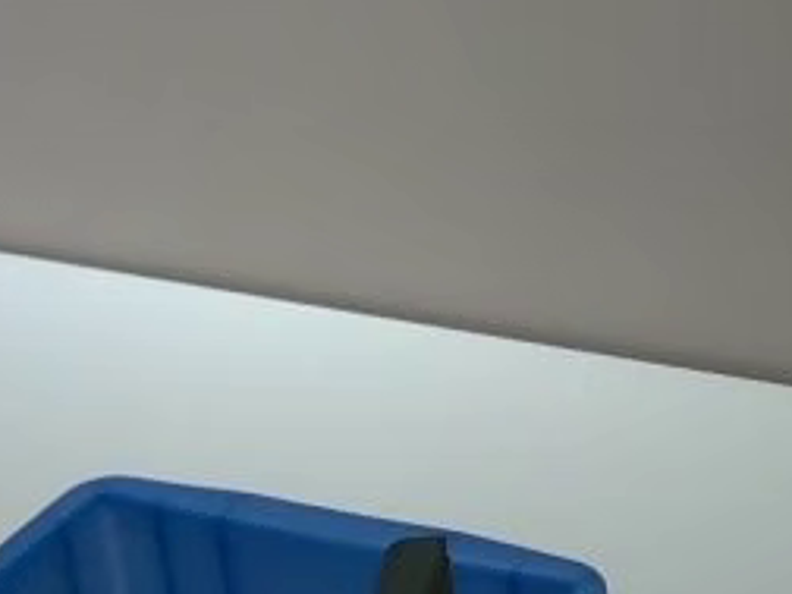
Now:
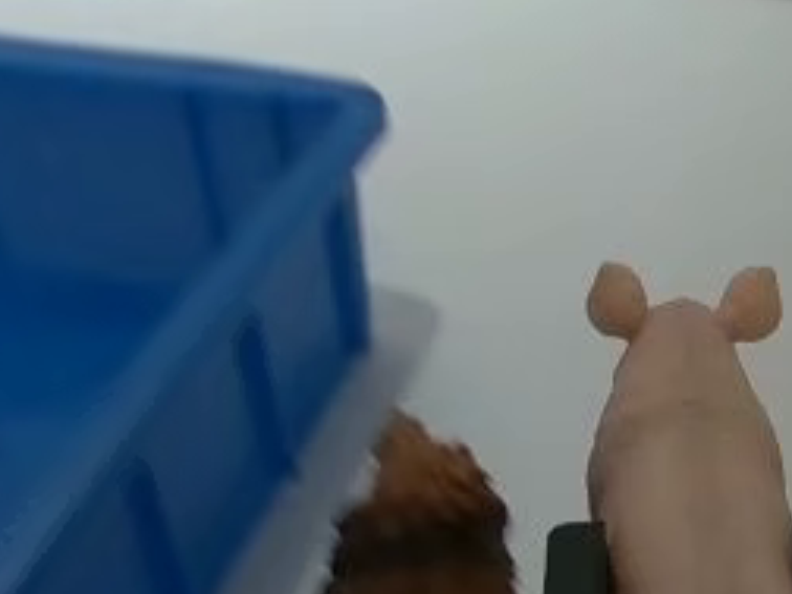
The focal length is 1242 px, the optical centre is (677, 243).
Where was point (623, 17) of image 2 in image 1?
[784, 431]
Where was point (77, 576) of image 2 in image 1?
out of view
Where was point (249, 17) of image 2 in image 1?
[451, 422]
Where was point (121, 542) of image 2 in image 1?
out of view
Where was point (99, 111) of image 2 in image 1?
[358, 571]
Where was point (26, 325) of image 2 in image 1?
out of view
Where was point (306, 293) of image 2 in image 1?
out of view
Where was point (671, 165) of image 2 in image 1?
out of view
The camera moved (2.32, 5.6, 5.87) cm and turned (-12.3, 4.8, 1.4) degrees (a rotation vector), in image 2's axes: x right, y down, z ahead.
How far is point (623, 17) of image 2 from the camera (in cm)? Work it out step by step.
Match in image 1: (784, 431)
Lens distortion: small
Corrected for the turn = (784, 431) rotated by (12.3, -4.8, -1.4) degrees = (680, 161)
Shift in y = 161 - 17 = 144 px
Pixels from centre = 161 - 243 = -82 px
Depth = (focal length * move down - pixels from centre * move ahead) / shift = (1242 * 5.6 - (-82) * 5.87) / 144 = (6955.2 - (-481.34)) / 144 = 7436.54 / 144 = 51.6 cm
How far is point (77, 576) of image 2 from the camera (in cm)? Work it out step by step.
Match in image 1: out of view, so can't triangulate
Estimated depth: about 21.2 cm
